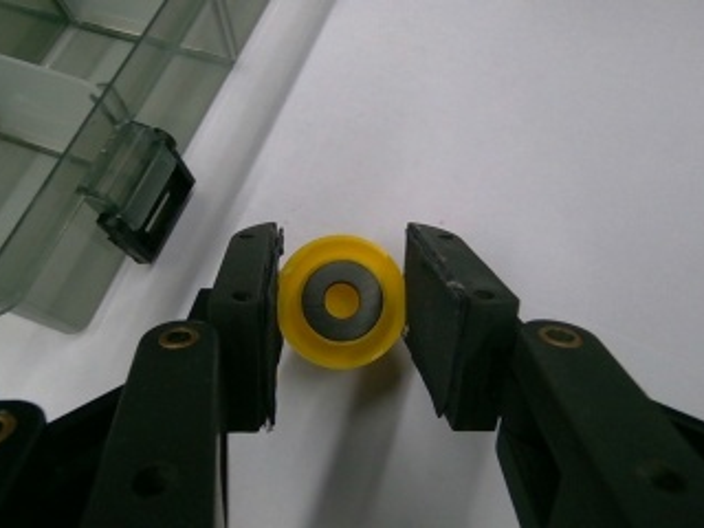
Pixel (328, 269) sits 9 cm from the camera.
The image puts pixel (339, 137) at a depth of 14 cm.
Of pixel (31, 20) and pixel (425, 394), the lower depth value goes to pixel (425, 394).
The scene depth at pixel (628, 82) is 15 cm.
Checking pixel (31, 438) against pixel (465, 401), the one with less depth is pixel (31, 438).
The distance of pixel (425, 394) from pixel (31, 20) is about 16 cm.
